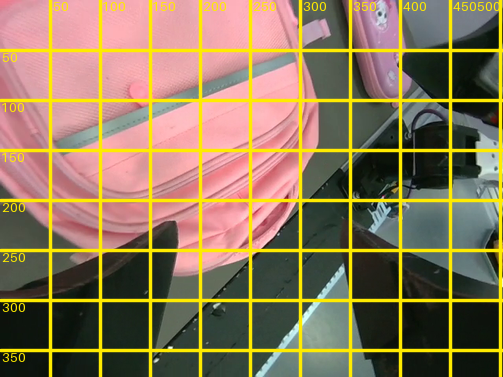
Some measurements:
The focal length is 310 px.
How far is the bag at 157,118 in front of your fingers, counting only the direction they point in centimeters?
approx. 10.1cm
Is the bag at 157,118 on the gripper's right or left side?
left
